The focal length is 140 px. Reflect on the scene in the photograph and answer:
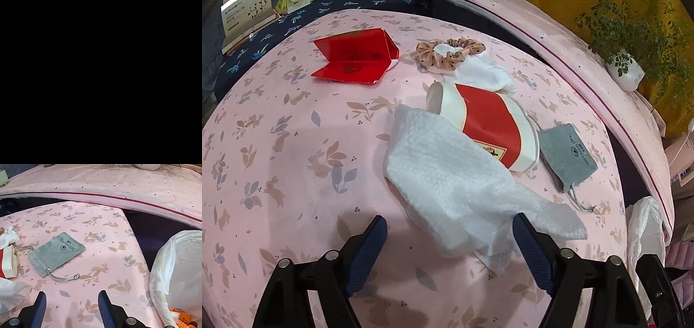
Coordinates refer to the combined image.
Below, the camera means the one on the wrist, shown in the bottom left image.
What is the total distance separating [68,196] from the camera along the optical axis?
1.369 feet

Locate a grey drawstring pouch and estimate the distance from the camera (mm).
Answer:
(58,251), 256 mm

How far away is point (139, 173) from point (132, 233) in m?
0.409

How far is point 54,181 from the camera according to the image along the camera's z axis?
0.518 meters

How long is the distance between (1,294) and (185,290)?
17.59 inches

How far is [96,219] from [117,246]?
10.4cm

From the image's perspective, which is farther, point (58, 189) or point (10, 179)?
point (10, 179)

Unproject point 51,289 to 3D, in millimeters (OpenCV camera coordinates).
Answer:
(-76, 68, 201)

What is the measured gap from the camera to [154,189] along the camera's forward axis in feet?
1.301

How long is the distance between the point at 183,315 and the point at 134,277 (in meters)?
0.287

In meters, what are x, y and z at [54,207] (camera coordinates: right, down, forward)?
(-0.141, -0.125, 0.407)

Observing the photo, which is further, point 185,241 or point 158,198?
point 158,198

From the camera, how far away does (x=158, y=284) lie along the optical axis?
17.8 cm

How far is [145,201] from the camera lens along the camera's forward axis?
1.122ft

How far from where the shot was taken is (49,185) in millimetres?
450

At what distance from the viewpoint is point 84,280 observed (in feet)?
0.694

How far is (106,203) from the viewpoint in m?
0.384
